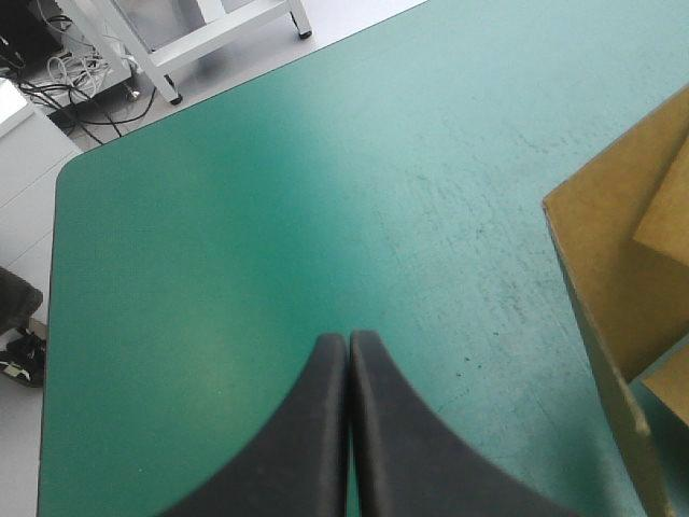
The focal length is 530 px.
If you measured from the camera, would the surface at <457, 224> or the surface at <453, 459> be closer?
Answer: the surface at <453, 459>
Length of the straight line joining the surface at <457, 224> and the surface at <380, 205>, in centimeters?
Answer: approx. 7.6cm
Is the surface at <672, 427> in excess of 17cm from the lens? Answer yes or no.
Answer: yes
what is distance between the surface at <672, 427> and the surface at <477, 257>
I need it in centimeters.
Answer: approx. 17.7cm
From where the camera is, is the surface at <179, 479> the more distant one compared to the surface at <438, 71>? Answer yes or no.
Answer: no
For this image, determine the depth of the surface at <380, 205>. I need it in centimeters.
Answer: approx. 50.8cm
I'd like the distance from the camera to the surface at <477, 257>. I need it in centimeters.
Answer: approx. 45.1cm
